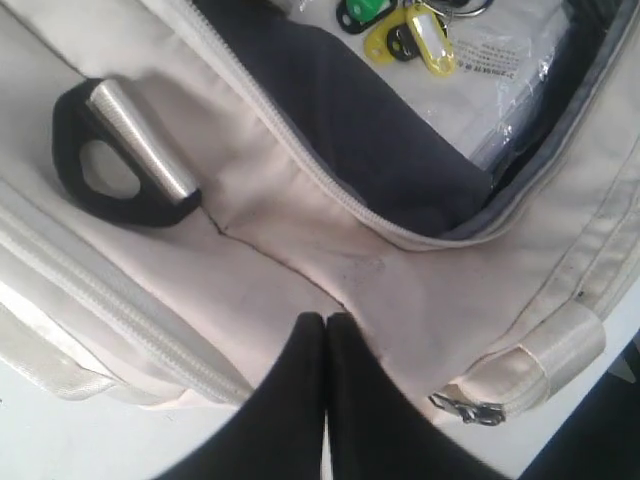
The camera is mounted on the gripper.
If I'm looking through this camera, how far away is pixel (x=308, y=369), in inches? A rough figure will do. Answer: 4
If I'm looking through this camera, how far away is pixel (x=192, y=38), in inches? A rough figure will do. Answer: 6
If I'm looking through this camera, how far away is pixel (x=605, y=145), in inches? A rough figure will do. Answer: 11
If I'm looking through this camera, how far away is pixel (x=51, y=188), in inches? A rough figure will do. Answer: 5
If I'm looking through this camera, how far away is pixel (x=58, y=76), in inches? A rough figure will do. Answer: 6
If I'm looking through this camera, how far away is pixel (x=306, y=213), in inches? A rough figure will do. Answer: 7
